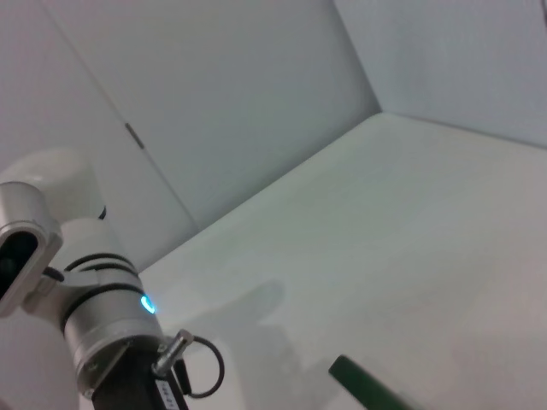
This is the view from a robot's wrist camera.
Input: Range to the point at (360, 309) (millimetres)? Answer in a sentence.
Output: The distance from the camera to the point at (360, 309) is 523 millimetres.
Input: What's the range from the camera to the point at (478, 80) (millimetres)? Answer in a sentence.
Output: The point at (478, 80) appears at a camera distance of 581 millimetres.
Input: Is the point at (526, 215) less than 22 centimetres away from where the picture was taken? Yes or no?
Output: No
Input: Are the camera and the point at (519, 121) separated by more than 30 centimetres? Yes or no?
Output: Yes
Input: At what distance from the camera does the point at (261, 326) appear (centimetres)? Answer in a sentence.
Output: The z-distance from the camera to the point at (261, 326) is 57.4 centimetres.
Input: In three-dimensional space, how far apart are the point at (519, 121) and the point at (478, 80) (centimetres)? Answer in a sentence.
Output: The point at (478, 80) lies at a distance from the point at (519, 121) of about 6.5 centimetres.
